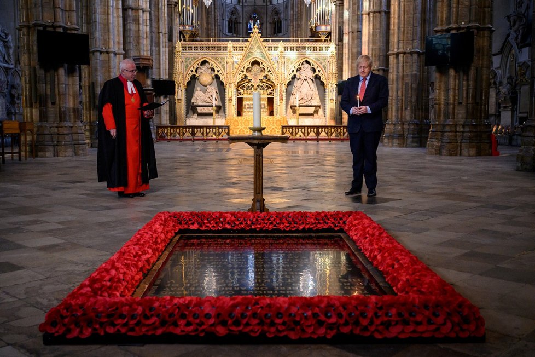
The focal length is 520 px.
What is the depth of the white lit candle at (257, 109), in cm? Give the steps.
Edges: (256, 91), (257, 127)
Real size: about 33.5 cm
Size in pixels = sqrt((257 - 256)^2 + (127 - 91)^2) = 36 px
Distance from the camera = focal length * real size / size in pixels = 520 * 33.5 / 36 = 483.9 cm
